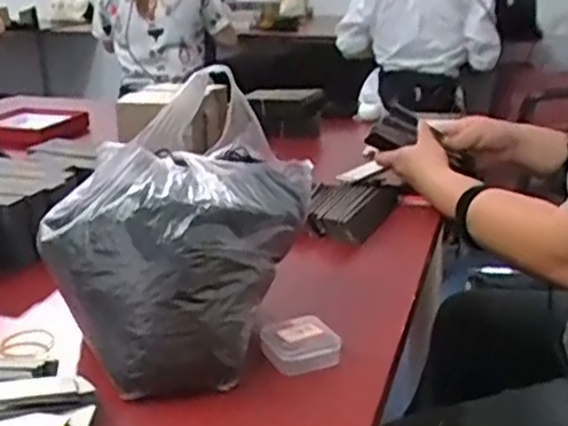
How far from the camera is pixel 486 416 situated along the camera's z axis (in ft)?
3.095

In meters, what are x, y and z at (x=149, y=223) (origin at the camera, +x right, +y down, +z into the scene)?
(-0.101, 0.008, 0.548)

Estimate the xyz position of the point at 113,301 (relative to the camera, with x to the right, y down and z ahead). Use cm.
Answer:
(-12.8, 6.7, 55.2)

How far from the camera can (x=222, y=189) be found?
2.015ft

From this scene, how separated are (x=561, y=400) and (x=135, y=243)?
0.655 meters

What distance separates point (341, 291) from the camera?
0.844 meters

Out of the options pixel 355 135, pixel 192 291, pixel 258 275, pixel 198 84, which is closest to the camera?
pixel 192 291

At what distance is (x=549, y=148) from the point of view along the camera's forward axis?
1.227 metres

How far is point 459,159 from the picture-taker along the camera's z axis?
1209mm

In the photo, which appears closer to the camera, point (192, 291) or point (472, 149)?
point (192, 291)

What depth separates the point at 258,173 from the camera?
648mm

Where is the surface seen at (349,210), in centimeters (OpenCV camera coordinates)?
(8.5, -0.4, 95.1)

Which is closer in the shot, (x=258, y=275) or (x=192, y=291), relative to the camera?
(x=192, y=291)

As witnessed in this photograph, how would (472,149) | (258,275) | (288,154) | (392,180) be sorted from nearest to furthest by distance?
1. (258,275)
2. (392,180)
3. (472,149)
4. (288,154)

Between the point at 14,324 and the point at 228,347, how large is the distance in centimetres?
24.6

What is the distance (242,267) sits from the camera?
594 millimetres

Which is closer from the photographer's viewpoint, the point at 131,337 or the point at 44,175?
the point at 131,337

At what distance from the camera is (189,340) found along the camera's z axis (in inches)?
21.94

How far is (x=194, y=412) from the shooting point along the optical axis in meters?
0.570

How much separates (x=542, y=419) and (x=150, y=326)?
1.993 feet

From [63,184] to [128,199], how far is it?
1.210 ft

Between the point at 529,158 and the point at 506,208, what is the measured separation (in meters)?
0.434

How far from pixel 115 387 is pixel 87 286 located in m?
0.080
